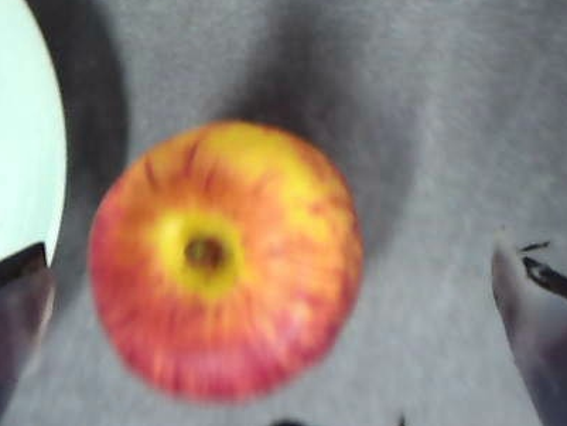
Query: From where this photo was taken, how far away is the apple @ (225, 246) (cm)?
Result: 15.1cm.
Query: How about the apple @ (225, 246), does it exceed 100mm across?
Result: No.
